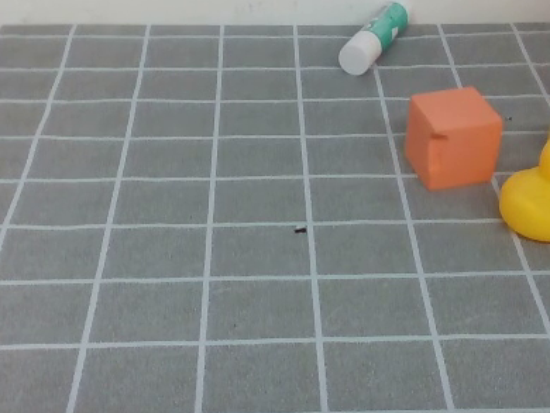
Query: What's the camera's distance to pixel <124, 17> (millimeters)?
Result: Pixel <124, 17> has a depth from the camera of 605 millimeters.
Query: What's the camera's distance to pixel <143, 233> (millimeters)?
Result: Pixel <143, 233> has a depth from the camera of 423 millimeters.
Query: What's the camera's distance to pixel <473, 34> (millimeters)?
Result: Pixel <473, 34> has a depth from the camera of 584 millimeters.
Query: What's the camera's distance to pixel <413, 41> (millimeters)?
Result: Pixel <413, 41> has a depth from the camera of 577 millimeters.
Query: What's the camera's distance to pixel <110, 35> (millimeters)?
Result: Pixel <110, 35> has a depth from the camera of 592 millimeters.
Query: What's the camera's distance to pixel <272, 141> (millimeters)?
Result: Pixel <272, 141> has a depth from the camera of 486 millimeters.
